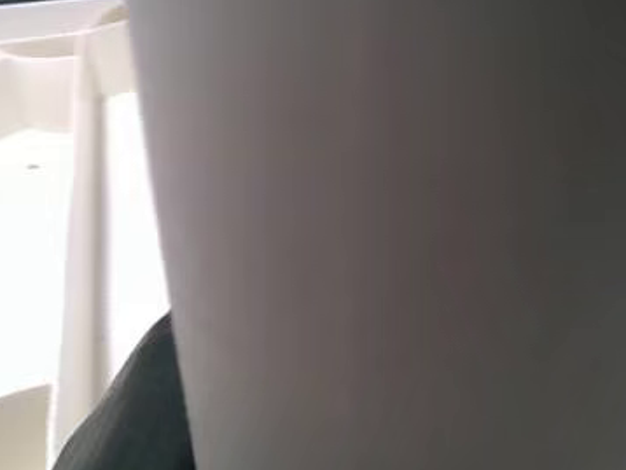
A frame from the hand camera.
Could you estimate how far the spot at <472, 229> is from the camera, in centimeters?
4.7 centimeters
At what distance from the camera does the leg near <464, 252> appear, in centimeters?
4.8 centimeters
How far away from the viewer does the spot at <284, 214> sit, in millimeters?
51 millimeters
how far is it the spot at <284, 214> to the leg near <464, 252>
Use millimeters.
13 millimeters
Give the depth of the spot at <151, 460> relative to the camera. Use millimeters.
61 millimeters
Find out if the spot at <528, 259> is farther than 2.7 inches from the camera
No
